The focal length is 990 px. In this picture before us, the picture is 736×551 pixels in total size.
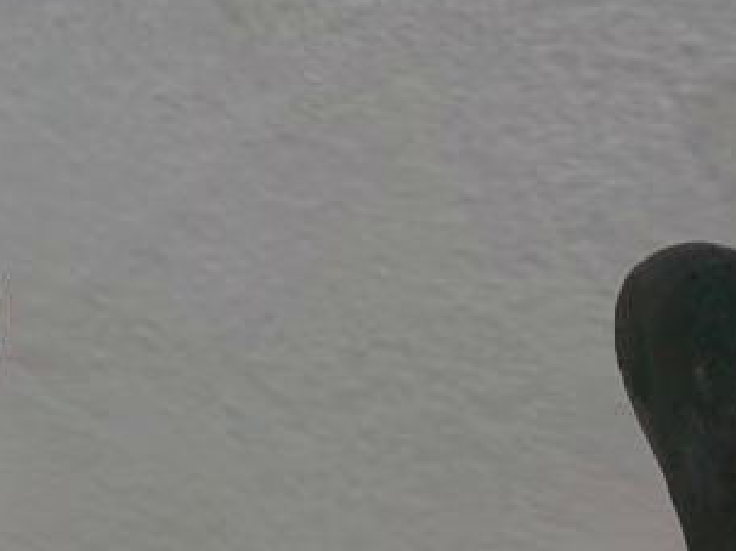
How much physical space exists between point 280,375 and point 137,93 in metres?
0.066

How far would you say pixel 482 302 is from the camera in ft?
0.616

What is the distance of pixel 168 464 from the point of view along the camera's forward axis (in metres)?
0.231

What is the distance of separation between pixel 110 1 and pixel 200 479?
0.366ft

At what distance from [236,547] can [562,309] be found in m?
0.102

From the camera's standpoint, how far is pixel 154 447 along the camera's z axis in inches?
9.04

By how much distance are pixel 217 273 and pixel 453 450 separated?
0.060m

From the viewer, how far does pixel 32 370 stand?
0.230 metres

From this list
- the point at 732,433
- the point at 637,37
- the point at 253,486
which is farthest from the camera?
the point at 253,486

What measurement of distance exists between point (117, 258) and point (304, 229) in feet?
0.147

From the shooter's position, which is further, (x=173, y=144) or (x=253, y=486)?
(x=253, y=486)

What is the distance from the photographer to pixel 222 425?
0.723 feet

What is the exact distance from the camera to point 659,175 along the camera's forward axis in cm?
16.7

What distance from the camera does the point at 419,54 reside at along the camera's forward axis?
16.7 centimetres

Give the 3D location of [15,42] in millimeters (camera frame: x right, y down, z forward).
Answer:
(-71, -47, 190)

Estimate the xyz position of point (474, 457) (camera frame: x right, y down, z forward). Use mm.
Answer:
(21, 36, 205)

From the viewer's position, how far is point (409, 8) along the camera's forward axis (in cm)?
16.3

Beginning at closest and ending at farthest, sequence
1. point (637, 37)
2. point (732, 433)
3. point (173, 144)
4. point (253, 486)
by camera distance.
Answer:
point (732, 433)
point (637, 37)
point (173, 144)
point (253, 486)

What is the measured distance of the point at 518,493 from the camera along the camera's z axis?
206mm

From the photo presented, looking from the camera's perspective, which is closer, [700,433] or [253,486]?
[700,433]

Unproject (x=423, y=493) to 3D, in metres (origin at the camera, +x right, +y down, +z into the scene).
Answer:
(0.011, 0.046, 0.213)

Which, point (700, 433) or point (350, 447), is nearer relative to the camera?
point (700, 433)

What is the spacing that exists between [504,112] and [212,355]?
8.4cm
